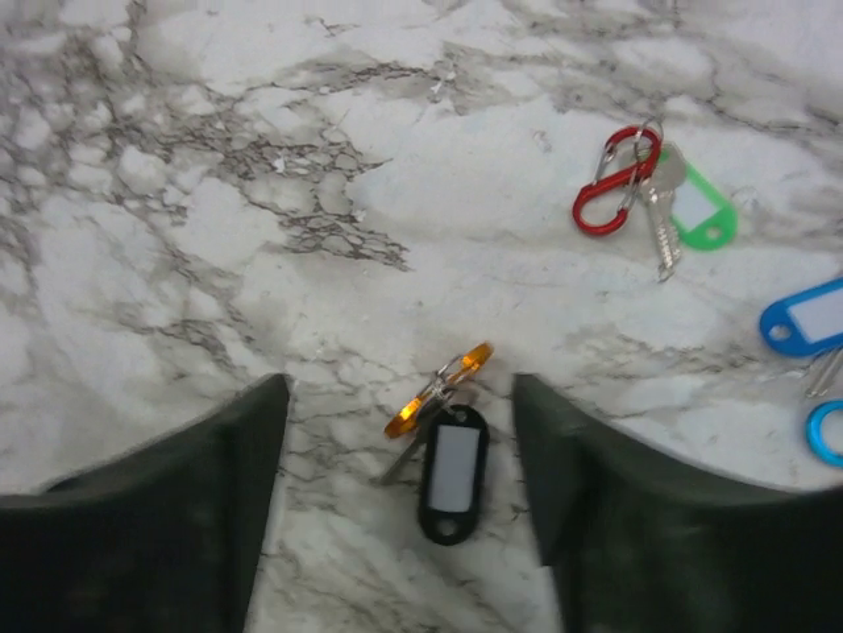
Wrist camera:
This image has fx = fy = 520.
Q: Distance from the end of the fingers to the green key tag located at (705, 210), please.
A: My estimate: 5.6in.
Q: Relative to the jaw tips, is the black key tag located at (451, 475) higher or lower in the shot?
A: In the shot, the black key tag located at (451, 475) appears lower than the jaw tips.
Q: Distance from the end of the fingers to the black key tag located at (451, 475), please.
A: My estimate: 2.1in.
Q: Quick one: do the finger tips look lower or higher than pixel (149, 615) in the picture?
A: In the picture, the finger tips appear higher than pixel (149, 615).
